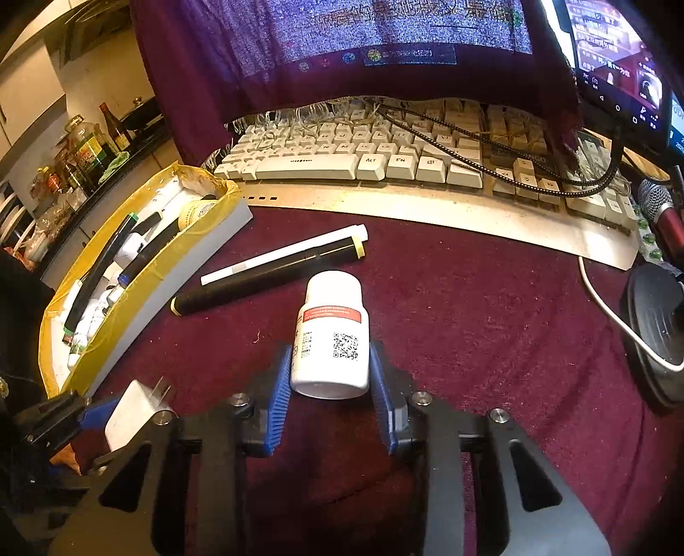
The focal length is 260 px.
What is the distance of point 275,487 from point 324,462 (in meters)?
0.028

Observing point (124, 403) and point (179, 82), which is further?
point (179, 82)

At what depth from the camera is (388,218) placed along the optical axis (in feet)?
0.599

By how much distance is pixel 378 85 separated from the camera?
0.207 meters

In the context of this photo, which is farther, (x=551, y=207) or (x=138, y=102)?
(x=138, y=102)

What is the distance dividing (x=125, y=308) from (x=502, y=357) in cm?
25.1

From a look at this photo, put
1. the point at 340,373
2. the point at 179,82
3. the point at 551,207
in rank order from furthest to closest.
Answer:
the point at 179,82
the point at 551,207
the point at 340,373

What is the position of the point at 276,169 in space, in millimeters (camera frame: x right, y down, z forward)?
(-50, -106, 230)

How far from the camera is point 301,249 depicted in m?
0.171

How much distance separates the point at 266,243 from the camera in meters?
0.203

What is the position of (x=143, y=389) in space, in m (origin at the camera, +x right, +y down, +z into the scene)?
(-0.116, 0.067, 0.124)

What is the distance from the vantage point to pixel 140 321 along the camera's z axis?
0.177 m

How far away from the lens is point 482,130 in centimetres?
17.2

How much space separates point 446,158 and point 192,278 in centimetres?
22.4

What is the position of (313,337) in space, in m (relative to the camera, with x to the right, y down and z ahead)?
(-0.006, 0.022, 0.104)

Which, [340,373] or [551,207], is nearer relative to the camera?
[340,373]

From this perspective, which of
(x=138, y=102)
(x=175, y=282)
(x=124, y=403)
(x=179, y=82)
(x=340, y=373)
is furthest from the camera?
(x=138, y=102)

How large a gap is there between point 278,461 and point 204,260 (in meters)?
0.170

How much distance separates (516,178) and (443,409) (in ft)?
0.551

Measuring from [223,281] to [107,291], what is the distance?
0.443 feet

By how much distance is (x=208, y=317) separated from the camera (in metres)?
0.172

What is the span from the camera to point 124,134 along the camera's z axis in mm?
668

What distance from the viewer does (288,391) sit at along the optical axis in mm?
98
